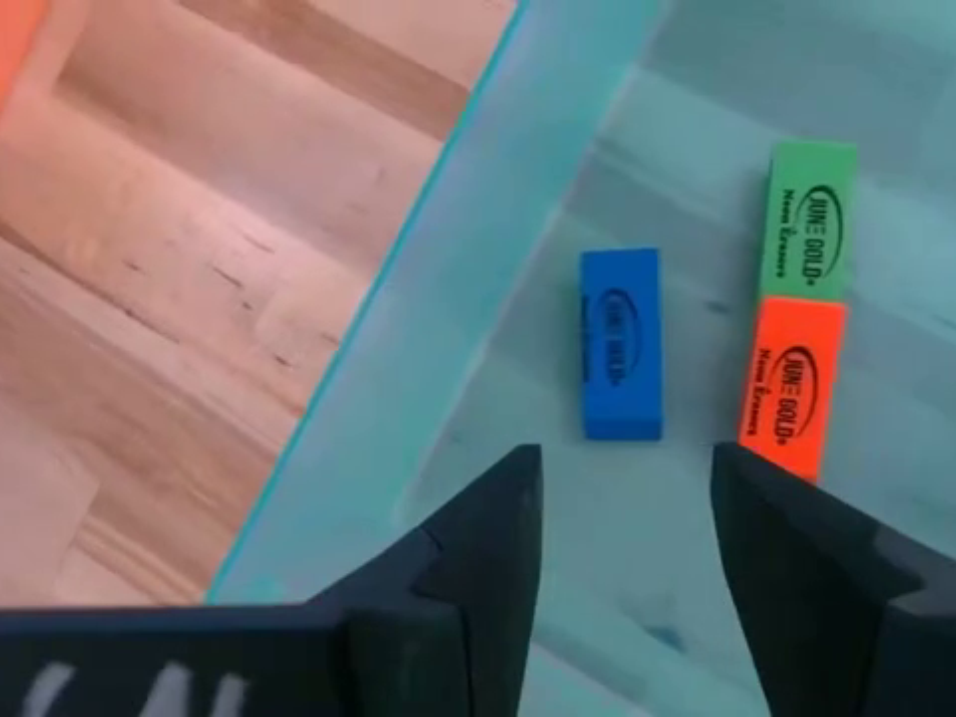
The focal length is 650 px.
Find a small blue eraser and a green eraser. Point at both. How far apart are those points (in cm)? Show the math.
Small blue eraser: at (616, 271), depth ≈ 16.6 cm
Green eraser: at (815, 166), depth ≈ 16.1 cm
Offset in the image plane ≈ 5.6 cm
Depth offset = 16.6 − 16.1 = 0.5 cm
Distance = √(offset in the image plane² + depth offset²) = √(5.6² + 0.5²) = 5.6 cm
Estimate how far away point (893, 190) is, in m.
0.167
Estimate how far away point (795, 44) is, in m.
0.170
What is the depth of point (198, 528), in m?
0.192
